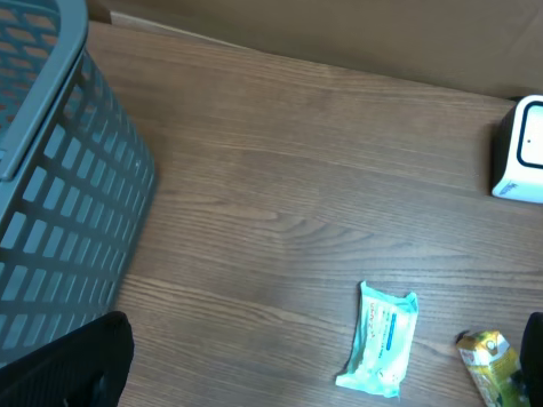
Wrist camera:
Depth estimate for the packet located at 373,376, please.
I'd estimate 0.429 m.
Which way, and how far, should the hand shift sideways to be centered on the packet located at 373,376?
0.061 m right, roughly.
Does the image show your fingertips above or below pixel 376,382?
The fingertips appear above pixel 376,382 in the image.
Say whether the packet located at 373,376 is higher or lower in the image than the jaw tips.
In the image, the packet located at 373,376 appears lower than the jaw tips.
